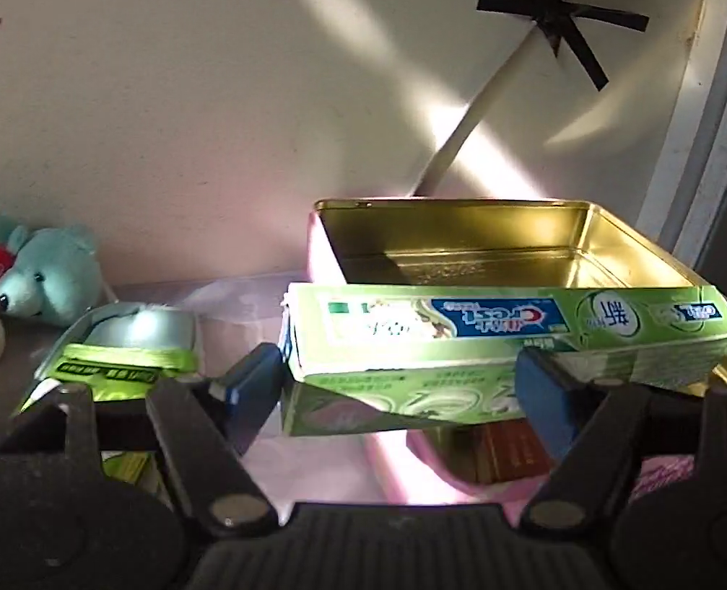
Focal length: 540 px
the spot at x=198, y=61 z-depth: 347 mm
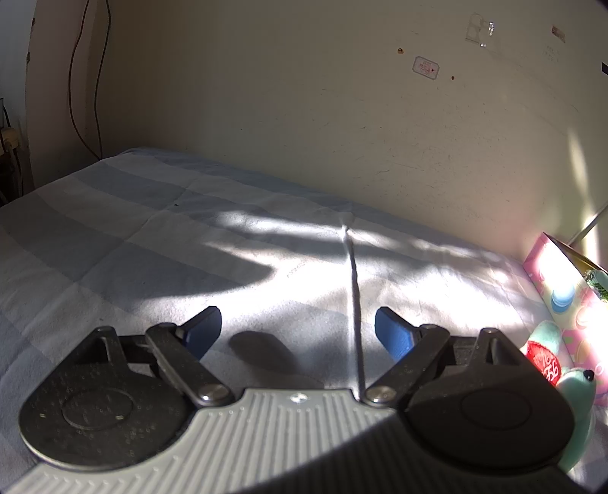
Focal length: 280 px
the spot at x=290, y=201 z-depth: 342 mm
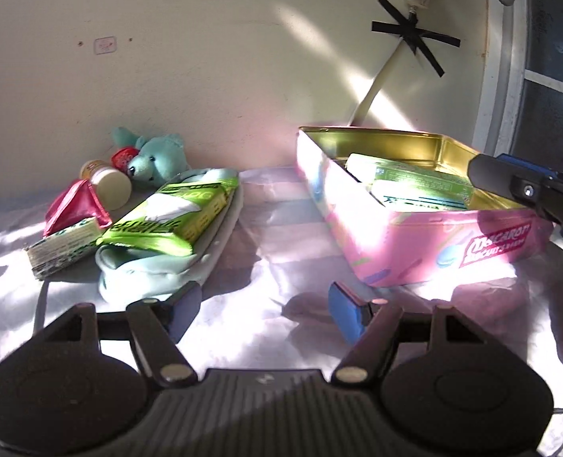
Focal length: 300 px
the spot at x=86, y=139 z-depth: 366 mm
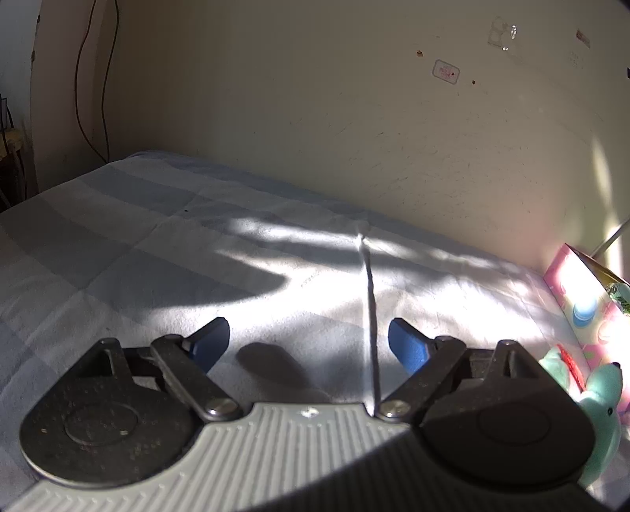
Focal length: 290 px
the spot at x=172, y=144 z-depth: 412 mm
